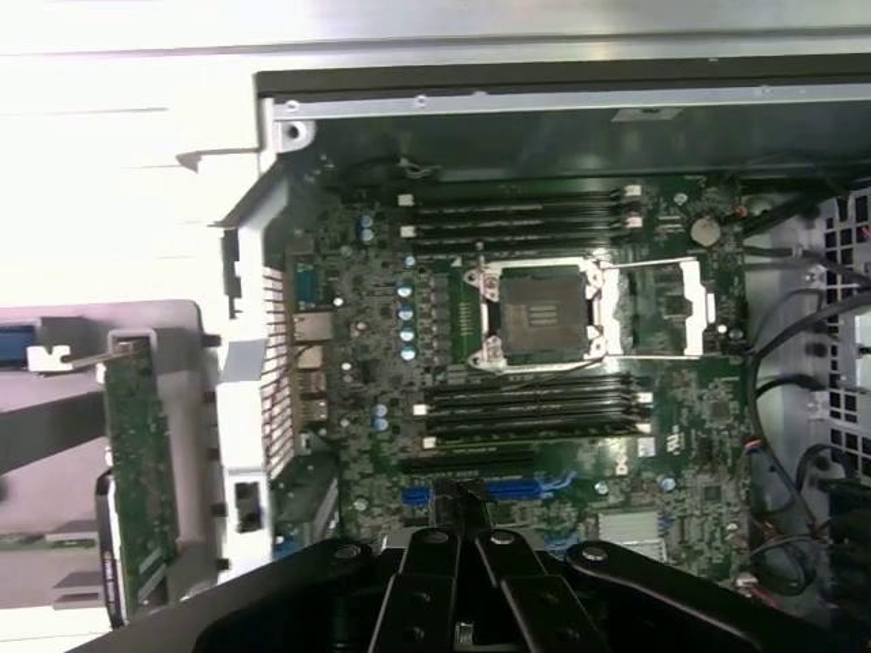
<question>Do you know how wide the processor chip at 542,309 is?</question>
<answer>It's about 5.8 cm across.</answer>
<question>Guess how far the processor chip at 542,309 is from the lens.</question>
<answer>35.9 cm.</answer>
